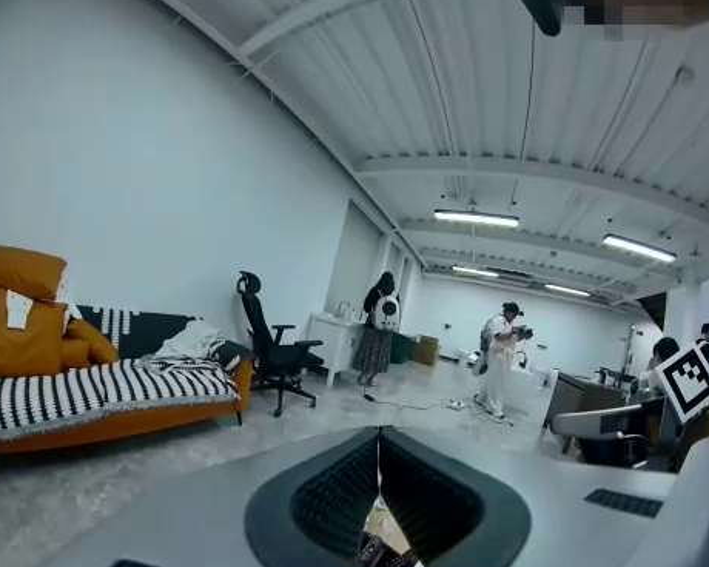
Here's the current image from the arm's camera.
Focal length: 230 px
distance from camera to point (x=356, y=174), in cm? Roughly 295.6cm from the viewpoint.
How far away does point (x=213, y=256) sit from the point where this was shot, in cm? Depth: 174.1cm.
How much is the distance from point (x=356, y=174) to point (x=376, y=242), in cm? Straight line: 167.4cm.
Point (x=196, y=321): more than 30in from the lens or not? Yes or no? yes
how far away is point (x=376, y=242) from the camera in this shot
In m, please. I'd say 4.452m.
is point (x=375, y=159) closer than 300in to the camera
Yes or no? yes
